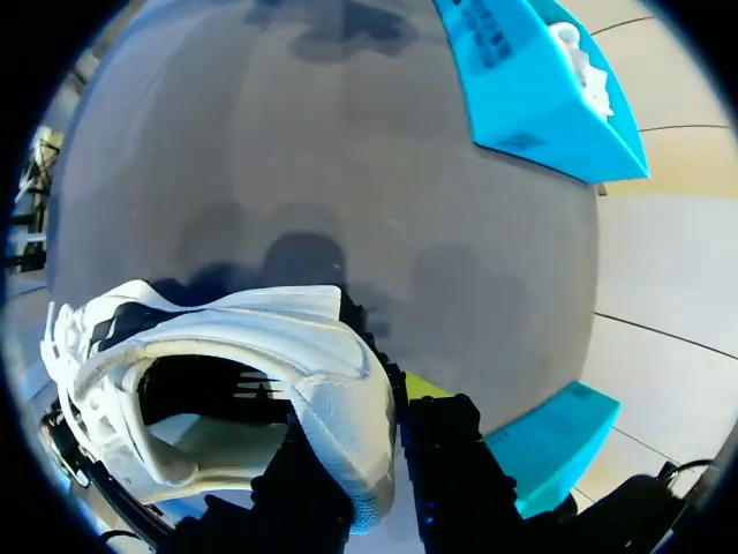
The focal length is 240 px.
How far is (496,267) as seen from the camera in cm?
25.4

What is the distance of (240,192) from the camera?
0.169m

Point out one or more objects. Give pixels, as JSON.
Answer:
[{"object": "shoe", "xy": [232, 346]}]

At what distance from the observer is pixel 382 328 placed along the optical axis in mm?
224

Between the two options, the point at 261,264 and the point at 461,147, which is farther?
the point at 461,147

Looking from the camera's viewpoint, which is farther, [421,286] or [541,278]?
[541,278]

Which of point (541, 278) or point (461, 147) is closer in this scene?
point (461, 147)

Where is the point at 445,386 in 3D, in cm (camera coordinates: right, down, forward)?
(7.1, 11.8, 25.8)

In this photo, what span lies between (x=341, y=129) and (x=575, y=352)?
0.527m

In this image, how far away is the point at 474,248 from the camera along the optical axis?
24.1 centimetres

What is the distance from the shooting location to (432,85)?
0.201m

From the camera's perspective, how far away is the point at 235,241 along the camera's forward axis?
0.571 ft

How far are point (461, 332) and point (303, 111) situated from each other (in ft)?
0.903

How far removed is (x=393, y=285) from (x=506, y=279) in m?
0.142

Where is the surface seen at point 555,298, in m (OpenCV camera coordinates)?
(0.257, 0.021, 0.301)

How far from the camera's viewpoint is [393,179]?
0.675ft

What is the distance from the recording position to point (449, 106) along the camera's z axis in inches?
8.26

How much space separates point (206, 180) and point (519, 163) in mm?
346
